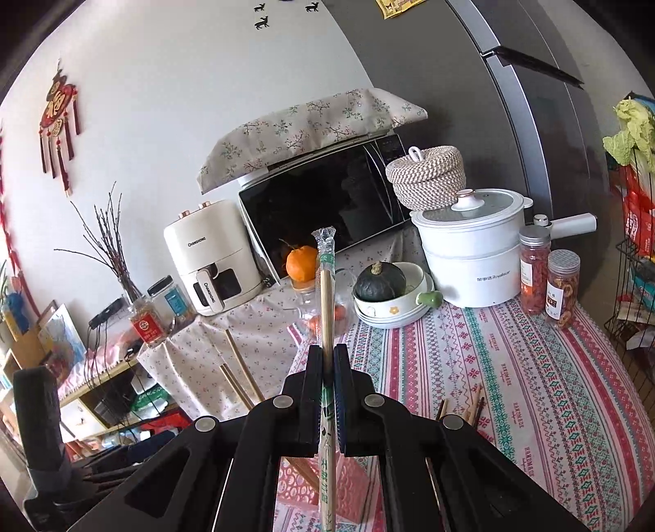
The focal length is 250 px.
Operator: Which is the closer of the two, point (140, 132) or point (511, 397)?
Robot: Point (511, 397).
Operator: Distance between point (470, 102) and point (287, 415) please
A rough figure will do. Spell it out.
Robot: Seventy-four centimetres.
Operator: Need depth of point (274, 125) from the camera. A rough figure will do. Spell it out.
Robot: Forty-eight centimetres.
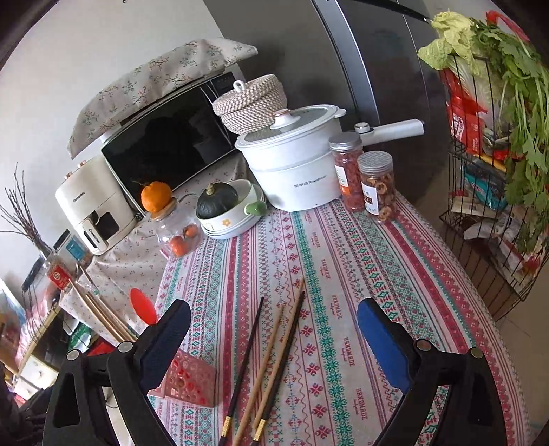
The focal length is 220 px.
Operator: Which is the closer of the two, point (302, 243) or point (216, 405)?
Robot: Point (216, 405).
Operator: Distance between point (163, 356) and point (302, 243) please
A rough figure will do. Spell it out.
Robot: Thirty-four centimetres.
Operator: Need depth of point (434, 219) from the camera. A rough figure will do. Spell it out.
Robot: Sixty-four centimetres.
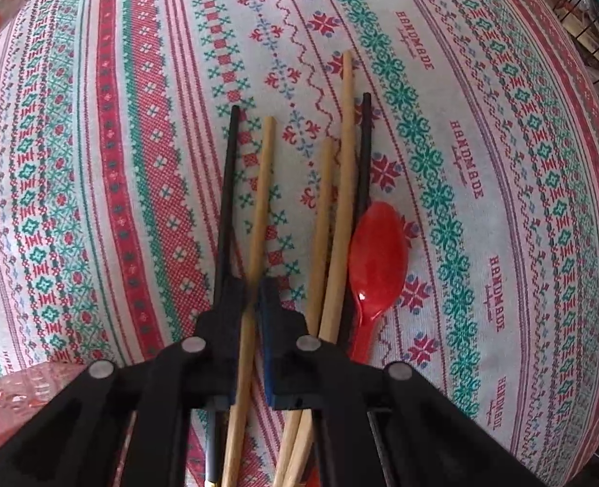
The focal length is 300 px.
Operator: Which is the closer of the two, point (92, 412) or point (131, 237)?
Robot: Point (92, 412).
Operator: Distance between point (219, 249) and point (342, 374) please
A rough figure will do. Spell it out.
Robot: Seven centimetres.
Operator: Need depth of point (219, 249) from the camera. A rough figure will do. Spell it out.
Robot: Twelve centimetres.
